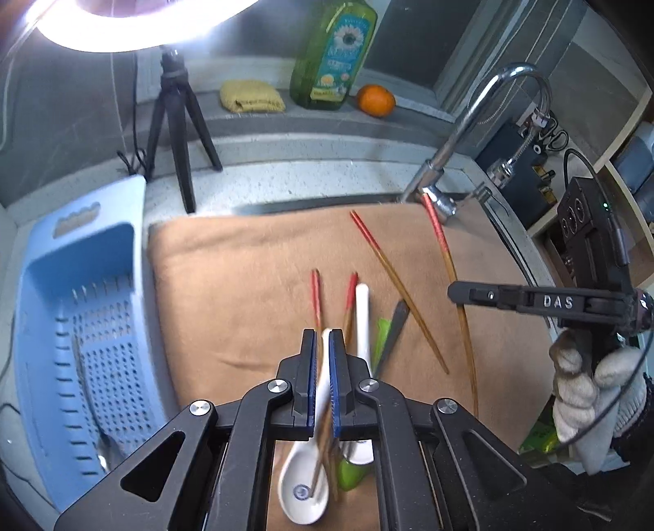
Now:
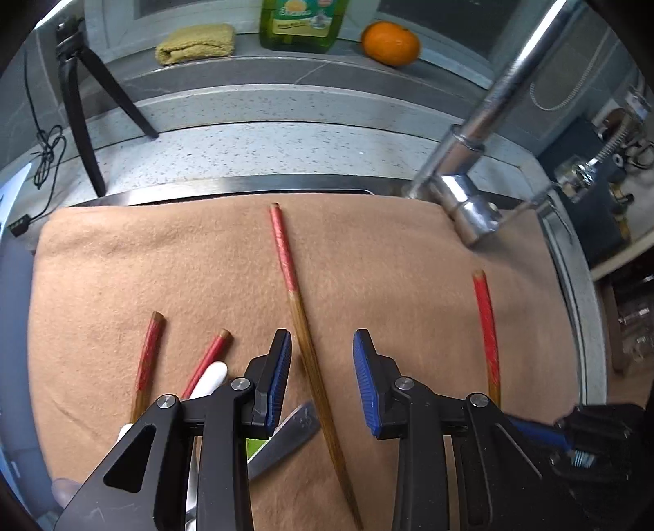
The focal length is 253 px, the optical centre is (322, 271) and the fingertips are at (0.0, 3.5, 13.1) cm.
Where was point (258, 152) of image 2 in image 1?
[307, 182]
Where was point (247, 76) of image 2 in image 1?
[292, 127]
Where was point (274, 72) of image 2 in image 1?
[310, 126]
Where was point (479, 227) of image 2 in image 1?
[446, 213]
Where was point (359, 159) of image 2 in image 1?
[366, 183]
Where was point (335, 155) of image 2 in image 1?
[352, 182]
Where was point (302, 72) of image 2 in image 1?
[328, 126]
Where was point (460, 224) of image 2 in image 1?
[435, 212]
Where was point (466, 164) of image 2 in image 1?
[434, 180]
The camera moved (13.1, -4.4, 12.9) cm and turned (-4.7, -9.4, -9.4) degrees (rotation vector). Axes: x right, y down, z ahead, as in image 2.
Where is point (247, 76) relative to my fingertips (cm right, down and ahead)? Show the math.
In image 1: (292, 127)
Lens distortion: too large to triangulate
Estimated depth ≈ 20.2 cm
Right of the camera ≈ -8.1 cm
Down from the camera ≈ -21.0 cm
Offset = (right, down, depth) - fingertips = (-8.1, -21.0, 20.2) - (0.0, 3.5, 13.1) = (-8.1, -24.5, 7.1) cm
Between the fingers? no
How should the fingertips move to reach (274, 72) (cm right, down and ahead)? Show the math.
In image 1: (310, 126)
Lens distortion: too large to triangulate
Estimated depth ≈ 20.6 cm
Right of the camera ≈ -5.1 cm
Down from the camera ≈ -21.4 cm
Offset = (right, down, depth) - fingertips = (-5.1, -21.4, 20.6) - (0.0, 3.5, 13.1) = (-5.1, -24.9, 7.5) cm
Between the fingers? no
